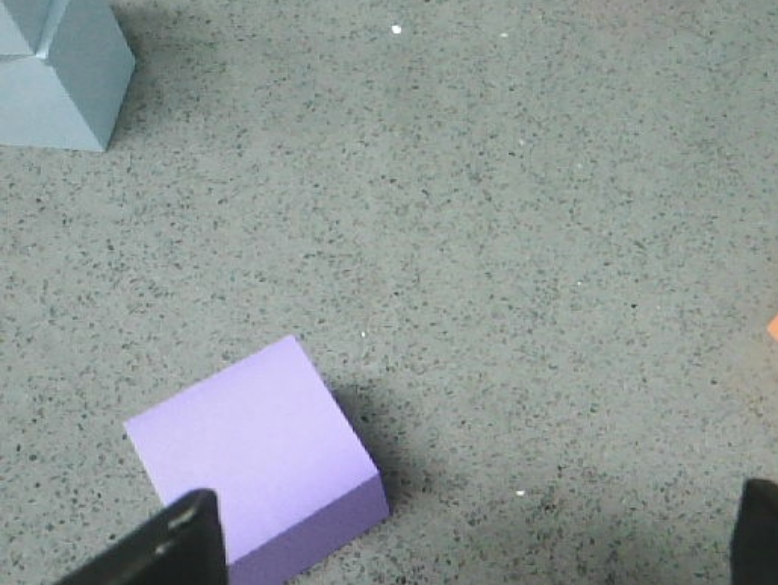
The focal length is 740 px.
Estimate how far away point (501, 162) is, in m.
0.371
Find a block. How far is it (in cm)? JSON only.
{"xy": [258, 434], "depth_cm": 24.4}
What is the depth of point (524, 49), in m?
0.406
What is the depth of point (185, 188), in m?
0.355
